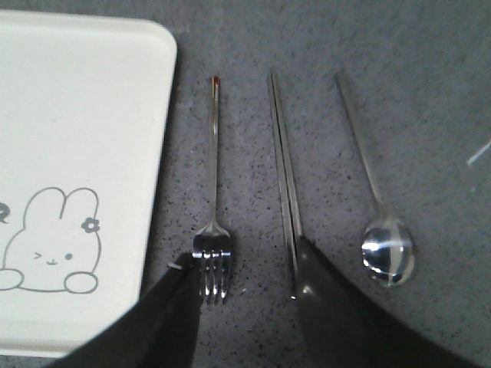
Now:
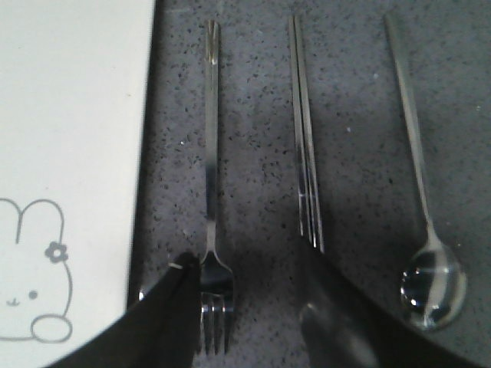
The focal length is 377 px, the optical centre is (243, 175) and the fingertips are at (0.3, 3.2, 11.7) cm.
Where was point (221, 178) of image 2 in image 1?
[220, 174]
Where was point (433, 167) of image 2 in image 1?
[380, 168]
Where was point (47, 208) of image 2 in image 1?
[87, 193]
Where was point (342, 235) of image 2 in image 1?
[314, 215]
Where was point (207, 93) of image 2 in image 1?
[210, 119]
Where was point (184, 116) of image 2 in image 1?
[193, 134]
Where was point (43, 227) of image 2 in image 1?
[82, 207]
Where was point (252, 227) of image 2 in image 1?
[244, 209]
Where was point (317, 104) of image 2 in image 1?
[291, 127]
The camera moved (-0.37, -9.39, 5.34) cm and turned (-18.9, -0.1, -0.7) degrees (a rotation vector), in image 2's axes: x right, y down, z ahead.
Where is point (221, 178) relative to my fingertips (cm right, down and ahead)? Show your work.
Match in image 1: (220, 174)
Lens distortion: small
Without the rotation = (220, 174) rotated by (18.9, 0.1, 0.7) degrees = (220, 45)
Disparity in y = 45 − 178 = -133 px
Pixels from centre = 45 − 175 = -130 px
Depth = (focal length × move down − pixels from centre × move ahead) ÷ disparity = (377 × (-9.39) − (-130) × 5.34) ÷ (-133) = (-3540.03 − (-694.2)) ÷ (-133) = -2845.83 ÷ (-133) = 21.4 cm
Right of the camera = (x − centre x) × depth ÷ focal length = (221 − 243) × 21.4 ÷ 377 = -1.2 cm
Down from the camera = (y − centre y) × depth ÷ focal length = (178 − 175) × 21.4 ÷ 377 = 0.2 cm
From the fingertips = (right, down, depth) − fingertips = (-1.2, 0.2, 21.4) − (0.3, 3.2, 11.7) = (-1.5, -3.0, 9.7) cm
Would closing now pinch that exact spot? no
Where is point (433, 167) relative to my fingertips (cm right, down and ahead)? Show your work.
Match in image 1: (380, 168)
Lens distortion: small
Without the rotation = (380, 168) rotated by (18.9, 0.1, 0.7) degrees = (390, 40)
Disparity in y = 40 − 167 = -127 px
Pixels from centre = 40 − 175 = -135 px
Depth = (focal length × move down − pixels from centre × move ahead) ÷ disparity = (377 × (-9.39) − (-135) × 5.34) ÷ (-127) = (-3540.03 − (-720.9)) ÷ (-127) = -2819.13 ÷ (-127) = 22.2 cm
Right of the camera = (x − centre x) × depth ÷ focal length = (433 − 243) × 22.2 ÷ 377 = 11.2 cm
Down from the camera = (y − centre y) × depth ÷ focal length = (167 − 175) × 22.2 ÷ 377 = -0.5 cm
From the fingertips = (right, down, depth) − fingertips = (11.2, -0.5, 22.2) − (0.3, 3.2, 11.7) = (10.9, -3.7, 10.5) cm
Would closing now pinch that exact spot? no
